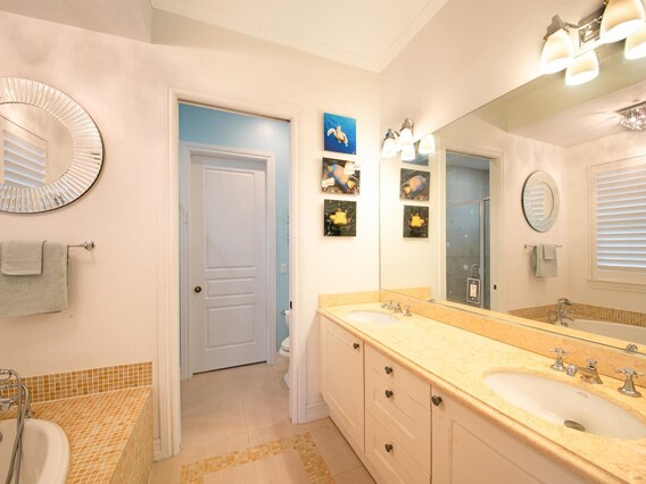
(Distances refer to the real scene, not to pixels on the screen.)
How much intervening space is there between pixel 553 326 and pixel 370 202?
135cm

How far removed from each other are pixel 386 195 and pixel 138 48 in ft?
6.21

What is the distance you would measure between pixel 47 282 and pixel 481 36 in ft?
8.67

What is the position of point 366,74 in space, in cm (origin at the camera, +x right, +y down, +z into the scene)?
(36, -140, 209)

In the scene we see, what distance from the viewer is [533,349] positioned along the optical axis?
112cm

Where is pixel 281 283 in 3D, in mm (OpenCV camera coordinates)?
(-475, 467, 2801)

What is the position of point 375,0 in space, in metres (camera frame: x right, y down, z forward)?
(0.32, -1.51, 1.57)

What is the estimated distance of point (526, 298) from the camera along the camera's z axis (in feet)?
3.99

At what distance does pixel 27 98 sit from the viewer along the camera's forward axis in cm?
126

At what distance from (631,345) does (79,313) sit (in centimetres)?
247

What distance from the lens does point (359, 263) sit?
2.05 meters

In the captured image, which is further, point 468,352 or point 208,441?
point 208,441

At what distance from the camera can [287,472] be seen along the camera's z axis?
1.42m

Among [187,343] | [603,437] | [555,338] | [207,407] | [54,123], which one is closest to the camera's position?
[603,437]

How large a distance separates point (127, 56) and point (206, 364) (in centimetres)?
258

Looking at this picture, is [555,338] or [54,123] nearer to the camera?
[555,338]

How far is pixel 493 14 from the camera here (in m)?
1.33

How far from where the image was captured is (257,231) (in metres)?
2.73

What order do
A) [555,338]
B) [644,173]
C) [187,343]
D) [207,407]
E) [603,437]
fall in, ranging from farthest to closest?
[187,343] → [207,407] → [555,338] → [644,173] → [603,437]

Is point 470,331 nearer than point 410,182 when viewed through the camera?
Yes

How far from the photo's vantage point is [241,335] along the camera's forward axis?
2.68 metres

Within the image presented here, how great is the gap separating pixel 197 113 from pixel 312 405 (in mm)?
2793

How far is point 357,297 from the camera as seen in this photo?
2.03 metres
